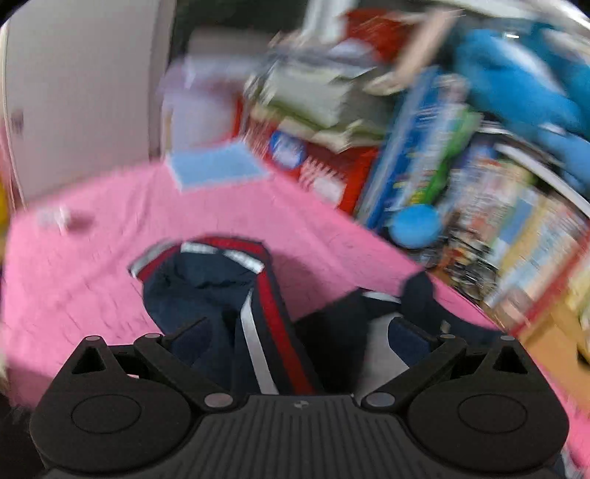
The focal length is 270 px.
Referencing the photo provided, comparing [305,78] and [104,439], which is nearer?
[104,439]

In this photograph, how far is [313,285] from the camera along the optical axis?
0.33 metres

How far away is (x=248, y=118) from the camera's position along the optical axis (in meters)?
0.51

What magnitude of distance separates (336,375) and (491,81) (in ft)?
1.28

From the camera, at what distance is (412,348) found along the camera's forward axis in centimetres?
10.2

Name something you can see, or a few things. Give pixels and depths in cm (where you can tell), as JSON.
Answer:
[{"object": "jacket", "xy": [258, 313]}, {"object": "blue plush toy", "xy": [535, 81]}, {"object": "pink sheet", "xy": [92, 240], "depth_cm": 30.3}]

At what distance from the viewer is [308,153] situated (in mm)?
450

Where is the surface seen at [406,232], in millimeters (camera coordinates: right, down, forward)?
(144, -31, 360)

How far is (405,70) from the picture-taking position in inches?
11.38

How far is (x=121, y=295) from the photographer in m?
0.26

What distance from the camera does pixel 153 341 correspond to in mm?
81

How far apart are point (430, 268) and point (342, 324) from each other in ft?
0.67

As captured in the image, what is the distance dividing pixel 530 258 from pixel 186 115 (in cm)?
67.2

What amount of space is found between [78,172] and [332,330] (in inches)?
22.13

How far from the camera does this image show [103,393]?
0.05m

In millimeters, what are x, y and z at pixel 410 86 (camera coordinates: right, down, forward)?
(145, -223, 295)

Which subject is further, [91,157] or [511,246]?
[91,157]

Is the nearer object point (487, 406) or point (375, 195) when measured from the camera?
point (487, 406)
